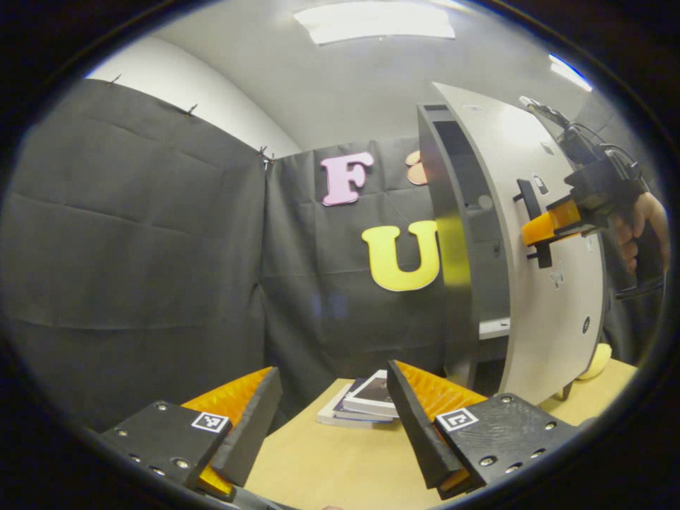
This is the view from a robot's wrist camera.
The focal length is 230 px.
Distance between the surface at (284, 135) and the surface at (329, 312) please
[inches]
95 in

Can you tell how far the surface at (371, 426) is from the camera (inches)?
19 in

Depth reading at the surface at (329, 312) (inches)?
40 in

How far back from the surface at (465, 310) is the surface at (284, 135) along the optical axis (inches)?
74 in

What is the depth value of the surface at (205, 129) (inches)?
32 in

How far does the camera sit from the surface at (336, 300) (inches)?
40 in

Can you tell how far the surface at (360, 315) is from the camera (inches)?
38 in

